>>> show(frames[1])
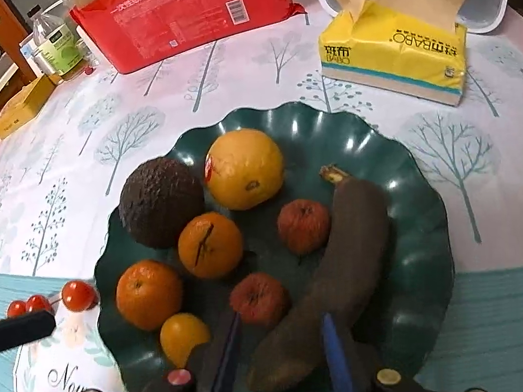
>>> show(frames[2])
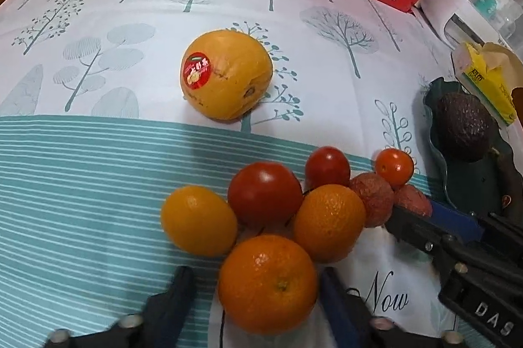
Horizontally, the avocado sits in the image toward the right.
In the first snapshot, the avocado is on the left.
